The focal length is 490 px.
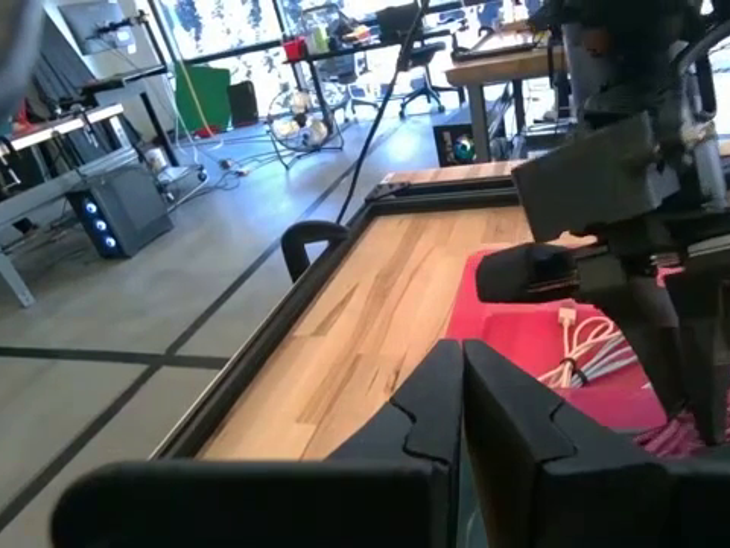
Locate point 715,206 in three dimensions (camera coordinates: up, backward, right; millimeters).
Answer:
(27, -178, 137)

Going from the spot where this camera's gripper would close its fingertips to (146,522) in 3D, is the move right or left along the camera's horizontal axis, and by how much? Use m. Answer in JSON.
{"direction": "left", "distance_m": 0.038}

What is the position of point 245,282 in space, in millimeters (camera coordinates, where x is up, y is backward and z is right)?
(-50, -2913, -673)

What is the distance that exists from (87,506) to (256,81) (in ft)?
18.702

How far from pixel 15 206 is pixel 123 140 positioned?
0.872 m

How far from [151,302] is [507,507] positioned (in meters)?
3.199

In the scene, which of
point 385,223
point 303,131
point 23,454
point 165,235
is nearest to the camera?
point 385,223

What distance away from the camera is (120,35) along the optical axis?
14.504 ft

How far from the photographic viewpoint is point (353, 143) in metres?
4.980

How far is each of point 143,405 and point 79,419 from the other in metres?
0.285

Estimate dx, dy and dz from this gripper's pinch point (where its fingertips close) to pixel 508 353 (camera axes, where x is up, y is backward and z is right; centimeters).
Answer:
(-5.2, -32.9, 10.9)

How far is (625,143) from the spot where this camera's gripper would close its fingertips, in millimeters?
113

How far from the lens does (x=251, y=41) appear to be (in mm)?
4977

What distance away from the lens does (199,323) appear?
263.2 cm

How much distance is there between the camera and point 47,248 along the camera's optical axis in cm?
419.8

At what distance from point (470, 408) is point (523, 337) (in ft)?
1.261

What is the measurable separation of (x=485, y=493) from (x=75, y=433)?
7.918ft

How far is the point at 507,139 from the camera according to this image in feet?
8.407

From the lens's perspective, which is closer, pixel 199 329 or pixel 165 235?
pixel 199 329

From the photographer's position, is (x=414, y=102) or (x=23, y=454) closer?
(x=23, y=454)

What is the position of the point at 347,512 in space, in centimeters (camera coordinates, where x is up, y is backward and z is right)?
(-1.7, -3.6, -0.1)

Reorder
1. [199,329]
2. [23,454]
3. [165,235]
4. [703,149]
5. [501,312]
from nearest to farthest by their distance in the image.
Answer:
[703,149]
[501,312]
[23,454]
[199,329]
[165,235]

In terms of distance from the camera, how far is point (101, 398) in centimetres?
226.8

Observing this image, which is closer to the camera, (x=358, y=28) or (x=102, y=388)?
(x=102, y=388)

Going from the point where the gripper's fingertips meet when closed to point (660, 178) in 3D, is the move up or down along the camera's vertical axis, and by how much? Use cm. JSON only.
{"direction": "up", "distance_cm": 5.5}

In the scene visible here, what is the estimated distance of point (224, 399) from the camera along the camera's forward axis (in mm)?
476

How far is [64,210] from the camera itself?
4279 mm
